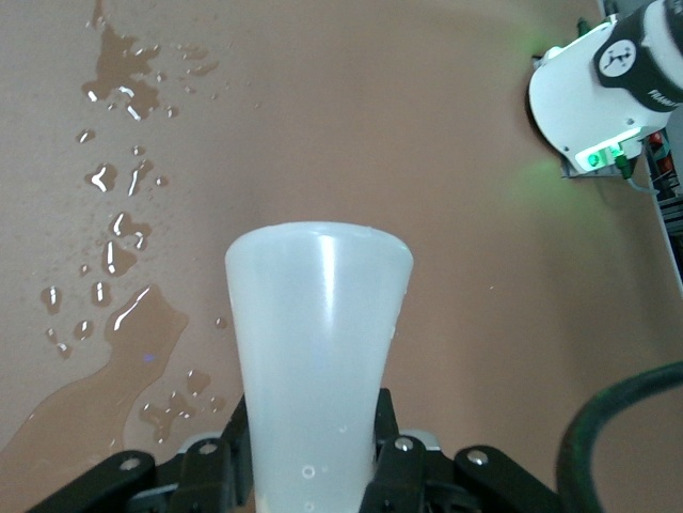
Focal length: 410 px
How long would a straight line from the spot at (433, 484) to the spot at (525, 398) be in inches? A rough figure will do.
approx. 16 inches
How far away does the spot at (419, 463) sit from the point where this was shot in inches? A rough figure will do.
approx. 4 inches
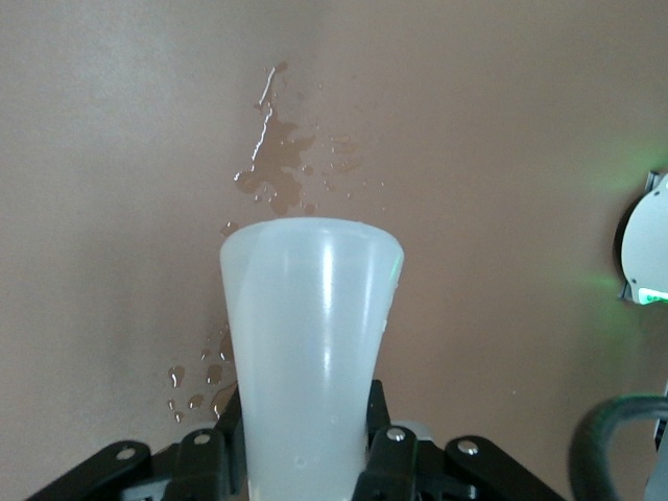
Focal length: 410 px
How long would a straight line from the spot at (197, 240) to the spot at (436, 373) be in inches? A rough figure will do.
approx. 12 inches
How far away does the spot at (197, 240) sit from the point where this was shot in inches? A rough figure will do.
approx. 13 inches
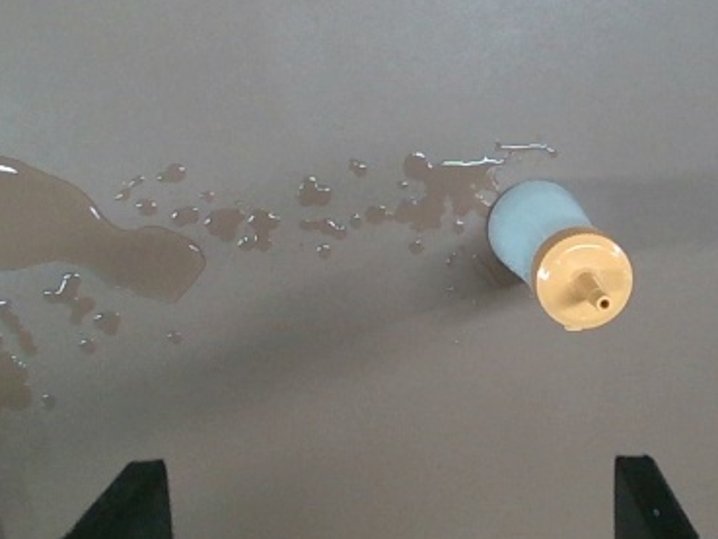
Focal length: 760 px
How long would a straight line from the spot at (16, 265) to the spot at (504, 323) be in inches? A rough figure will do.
approx. 14 inches
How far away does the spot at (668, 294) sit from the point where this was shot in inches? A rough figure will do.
approx. 22 inches
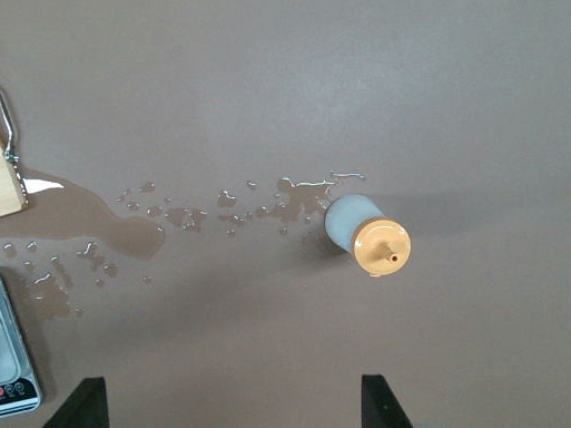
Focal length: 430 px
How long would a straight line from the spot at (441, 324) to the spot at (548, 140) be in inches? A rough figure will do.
approx. 11 inches
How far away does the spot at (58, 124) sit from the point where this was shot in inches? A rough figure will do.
approx. 21 inches
